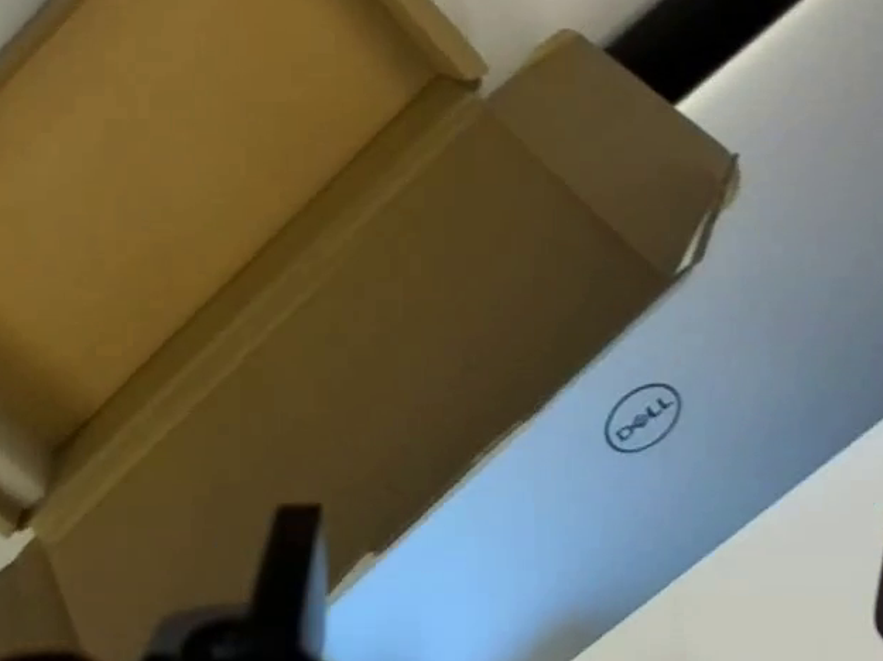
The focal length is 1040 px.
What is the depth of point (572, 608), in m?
0.480
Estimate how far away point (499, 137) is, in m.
0.348
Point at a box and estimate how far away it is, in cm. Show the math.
Position in the image: (232, 266)
Opposite edges: (2, 525), (459, 36)
Span in the image = √((459 - 2)² + (525 - 36)²) = 669 px
True span ≈ 24.8 cm
Depth = focal length × true span / span in the image = 1040 × 24.8 / 669 = 38.6 cm
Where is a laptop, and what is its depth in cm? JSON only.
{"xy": [854, 284], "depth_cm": 42.4}
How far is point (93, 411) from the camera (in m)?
0.435
